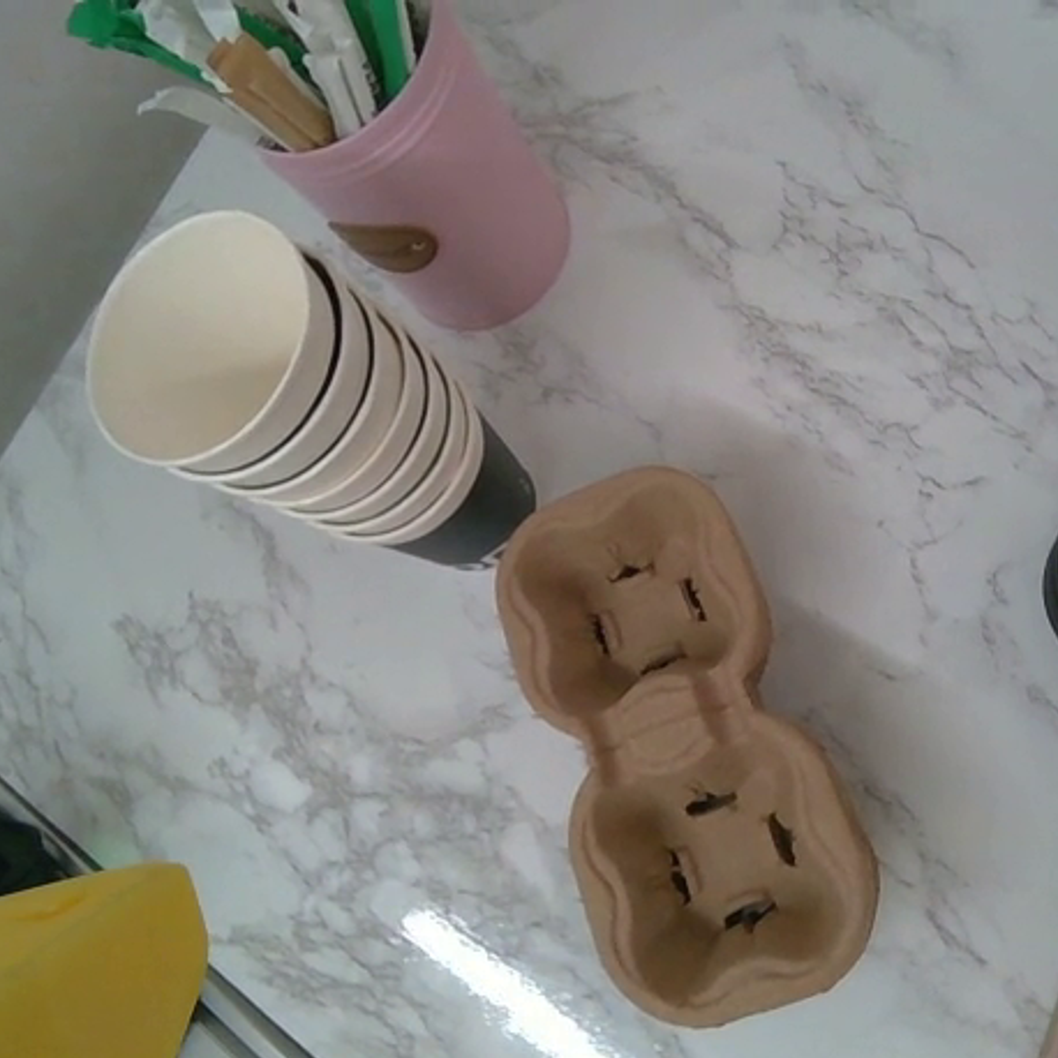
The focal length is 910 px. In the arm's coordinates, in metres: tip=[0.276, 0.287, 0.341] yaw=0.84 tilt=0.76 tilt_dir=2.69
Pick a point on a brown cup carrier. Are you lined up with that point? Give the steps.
Brown cup carrier: pixel (721, 855)
Spot straight below the gripper: (834, 860)
Offset right in the picture: about -0.049 m
Offset up in the picture: about 0.001 m
Picture right, in the arm's axes = (cos(yaw), sin(yaw)) = (cos(0.84), sin(0.84)) = (0.667, 0.745)
Picture up, in the arm's axes = (-sin(yaw), cos(yaw)) = (-0.745, 0.667)
Move = offset right * picture right + offset up * picture up = -0.049 * (0.667, 0.745) + 0.001 * (-0.745, 0.667) = (-0.033, -0.036) m
New position = tip + move = (0.276, 0.287) + (-0.033, -0.036) = (0.243, 0.251) m
Distance to move = sqrt((-0.033)^2 + (-0.036)^2) = 0.049 m
Lined up (within 0.02 m)? 0.049 >= 0.02, so no
